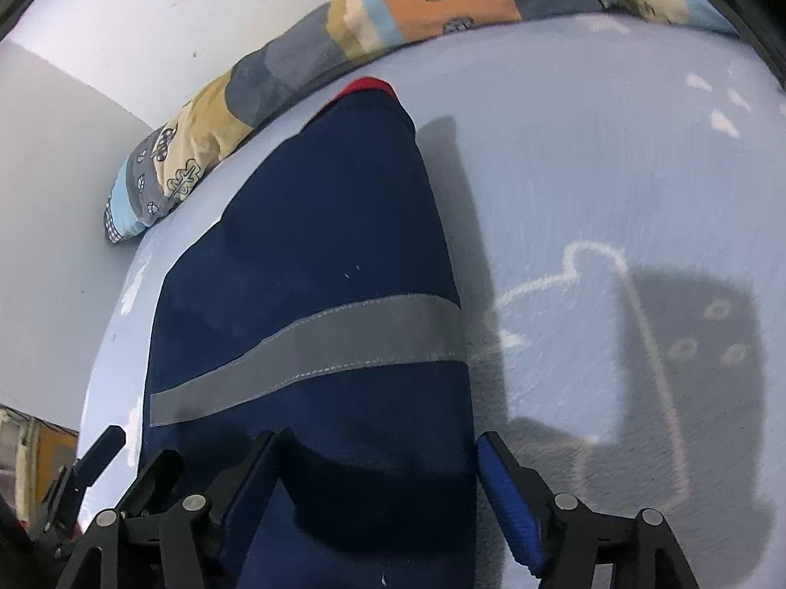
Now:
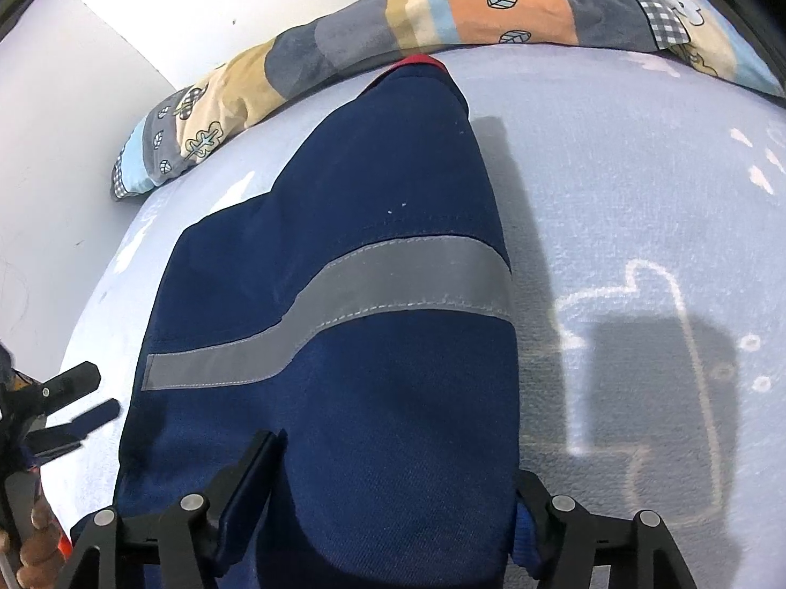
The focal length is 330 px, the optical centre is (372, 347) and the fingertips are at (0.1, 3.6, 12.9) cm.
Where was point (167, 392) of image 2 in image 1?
[170, 426]
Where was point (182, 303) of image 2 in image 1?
[170, 342]
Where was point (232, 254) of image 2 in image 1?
[204, 292]
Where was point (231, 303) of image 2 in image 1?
[207, 336]
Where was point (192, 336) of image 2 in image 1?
[181, 371]
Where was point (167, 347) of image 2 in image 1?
[163, 384]
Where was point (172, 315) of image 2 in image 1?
[164, 354]
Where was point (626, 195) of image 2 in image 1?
[568, 176]
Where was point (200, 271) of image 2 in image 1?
[181, 310]
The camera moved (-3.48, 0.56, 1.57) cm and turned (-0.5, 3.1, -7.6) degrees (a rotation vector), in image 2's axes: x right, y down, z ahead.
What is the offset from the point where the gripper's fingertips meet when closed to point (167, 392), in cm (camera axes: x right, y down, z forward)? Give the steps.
Match in image 1: (170, 426)
Lens distortion: too large to triangulate
Depth ~ 15.3 cm
Right of the camera ~ -11.2 cm
Down from the camera ~ 2.4 cm
From the fingertips = (right, down, depth) - fingertips = (-11.2, 2.4, 15.3) - (0.1, 3.6, 12.9) = (-11.3, -1.2, 2.4) cm
Would closing now pinch that exact spot? no
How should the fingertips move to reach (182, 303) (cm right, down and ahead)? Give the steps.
Match in image 1: (170, 342)
Lens distortion: too large to triangulate
Depth ~ 18.0 cm
Right of the camera ~ -11.9 cm
Down from the camera ~ -2.8 cm
From the fingertips = (right, down, depth) - fingertips = (-11.9, -2.8, 18.0) - (0.1, 3.6, 12.9) = (-12.0, -6.4, 5.1) cm
Would closing now pinch that exact spot? no
